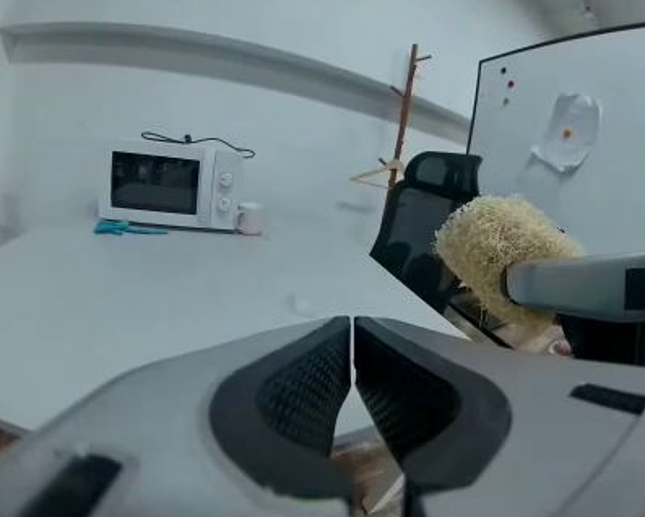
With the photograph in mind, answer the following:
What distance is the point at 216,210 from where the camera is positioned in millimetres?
702

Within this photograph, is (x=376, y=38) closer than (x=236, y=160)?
No

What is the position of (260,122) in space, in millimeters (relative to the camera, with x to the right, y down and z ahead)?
(-309, -628, 1033)

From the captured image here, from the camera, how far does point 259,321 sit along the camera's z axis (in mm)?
418

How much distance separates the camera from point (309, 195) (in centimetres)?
126.1

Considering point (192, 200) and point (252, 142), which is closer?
point (192, 200)

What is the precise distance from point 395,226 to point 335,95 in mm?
746

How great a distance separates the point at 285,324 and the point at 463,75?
165.3cm

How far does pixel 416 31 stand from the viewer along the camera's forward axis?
893mm

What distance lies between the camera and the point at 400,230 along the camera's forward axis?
98.5cm

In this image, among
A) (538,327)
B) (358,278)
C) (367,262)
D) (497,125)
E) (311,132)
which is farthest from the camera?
(311,132)

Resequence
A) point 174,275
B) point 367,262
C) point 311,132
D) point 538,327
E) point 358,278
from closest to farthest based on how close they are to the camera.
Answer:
point 538,327
point 174,275
point 358,278
point 367,262
point 311,132

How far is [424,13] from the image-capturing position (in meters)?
0.85

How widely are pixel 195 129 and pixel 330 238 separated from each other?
79.7 cm

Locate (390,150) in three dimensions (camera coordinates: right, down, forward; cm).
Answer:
(39.7, -62.2, 129.2)

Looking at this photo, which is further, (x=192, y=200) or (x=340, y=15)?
(x=340, y=15)

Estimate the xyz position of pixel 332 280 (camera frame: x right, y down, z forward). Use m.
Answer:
(0.022, 0.052, 0.584)

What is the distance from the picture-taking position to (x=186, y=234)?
2.267 ft

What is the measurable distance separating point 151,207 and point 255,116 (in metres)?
0.66

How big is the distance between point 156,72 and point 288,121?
2.193ft

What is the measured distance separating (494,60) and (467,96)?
1.285 feet

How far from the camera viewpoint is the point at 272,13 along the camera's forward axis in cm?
71.4

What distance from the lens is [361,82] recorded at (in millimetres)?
1017
